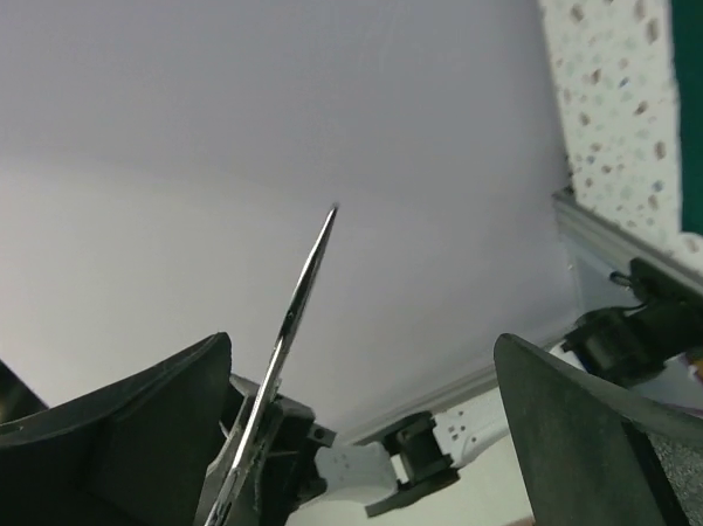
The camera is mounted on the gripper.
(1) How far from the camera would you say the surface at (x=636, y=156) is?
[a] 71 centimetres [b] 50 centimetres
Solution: b
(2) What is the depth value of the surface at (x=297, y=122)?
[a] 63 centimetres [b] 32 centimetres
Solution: a
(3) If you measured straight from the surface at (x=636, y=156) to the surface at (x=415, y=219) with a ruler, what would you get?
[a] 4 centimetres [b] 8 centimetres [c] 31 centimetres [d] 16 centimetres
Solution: c
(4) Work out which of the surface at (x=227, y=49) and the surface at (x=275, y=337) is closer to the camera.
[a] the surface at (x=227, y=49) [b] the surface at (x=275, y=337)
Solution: a
